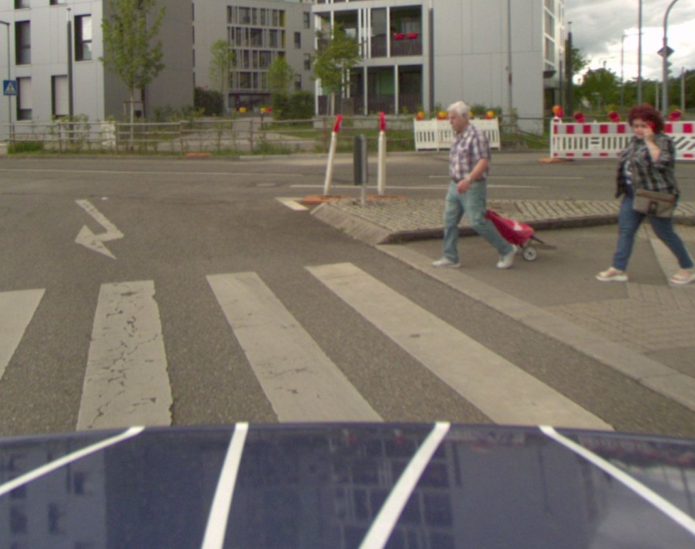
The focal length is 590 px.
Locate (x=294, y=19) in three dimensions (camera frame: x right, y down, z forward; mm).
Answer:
(-6896, -32938, 72999)

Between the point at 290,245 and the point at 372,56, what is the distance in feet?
73.3

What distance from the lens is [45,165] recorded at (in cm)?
1770

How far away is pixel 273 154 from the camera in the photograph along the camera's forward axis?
18.9 meters

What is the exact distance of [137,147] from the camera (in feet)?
74.9

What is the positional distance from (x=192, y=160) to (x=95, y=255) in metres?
11.9

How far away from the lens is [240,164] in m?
18.0

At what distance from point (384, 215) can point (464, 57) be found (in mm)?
20544

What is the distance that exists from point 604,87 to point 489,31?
51.5 meters

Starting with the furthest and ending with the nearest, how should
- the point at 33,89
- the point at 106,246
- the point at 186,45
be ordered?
the point at 186,45 → the point at 33,89 → the point at 106,246

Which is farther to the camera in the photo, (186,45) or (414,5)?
(186,45)

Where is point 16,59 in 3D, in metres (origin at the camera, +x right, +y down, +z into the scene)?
(-16.48, -10.28, 25.79)

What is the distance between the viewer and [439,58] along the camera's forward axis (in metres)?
27.3

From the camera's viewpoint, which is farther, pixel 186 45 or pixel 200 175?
pixel 186 45

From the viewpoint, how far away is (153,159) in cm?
1849

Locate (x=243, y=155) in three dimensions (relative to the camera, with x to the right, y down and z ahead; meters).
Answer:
(-3.57, -3.92, 19.51)

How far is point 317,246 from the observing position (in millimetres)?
7921

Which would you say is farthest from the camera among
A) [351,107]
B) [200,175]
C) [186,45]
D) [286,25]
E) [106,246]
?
[286,25]

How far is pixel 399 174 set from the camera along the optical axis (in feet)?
50.6

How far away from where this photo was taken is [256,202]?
37.2ft

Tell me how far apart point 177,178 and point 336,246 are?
8.14 m

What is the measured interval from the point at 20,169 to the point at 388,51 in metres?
18.1

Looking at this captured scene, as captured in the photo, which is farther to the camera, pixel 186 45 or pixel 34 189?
pixel 186 45
